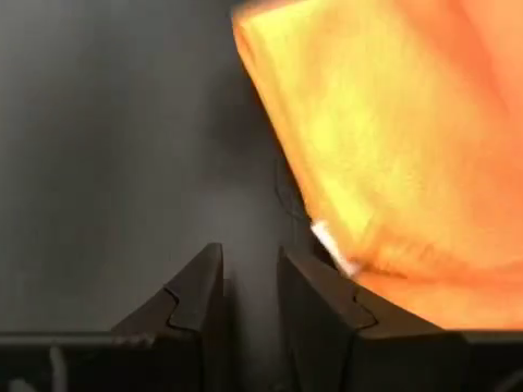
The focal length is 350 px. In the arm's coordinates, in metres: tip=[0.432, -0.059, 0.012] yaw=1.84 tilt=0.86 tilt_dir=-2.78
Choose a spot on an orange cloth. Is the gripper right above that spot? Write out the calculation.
Orange cloth: pixel (410, 86)
Where the gripper would land: (252, 267)
Offset right in the image: about 0.058 m
Offset up in the image: about 0.055 m
Image right, in the arm's axes = (cos(yaw), sin(yaw)) = (cos(1.84), sin(1.84)) = (-0.266, 0.964)
Image up, in the arm's axes = (-sin(yaw), cos(yaw)) = (-0.964, -0.266)
Move = offset right * image right + offset up * image up = 0.058 * (-0.266, 0.964) + 0.055 * (-0.964, -0.266) = (-0.068, 0.041) m
Goal = tip + move = (0.432, -0.059) + (-0.068, 0.041) = (0.364, -0.018) m
Distance to move = sqrt((-0.068)^2 + 0.041^2) = 0.079 m
Lined up (within 0.02 m)? 0.079 >= 0.02, so no
